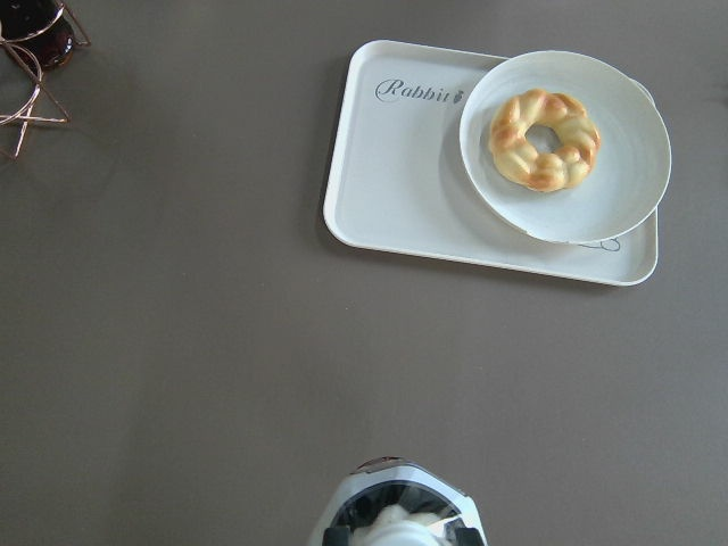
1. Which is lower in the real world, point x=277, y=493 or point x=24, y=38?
Point x=277, y=493.
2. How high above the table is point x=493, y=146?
2.3 cm.
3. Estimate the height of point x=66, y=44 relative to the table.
1.8 cm.
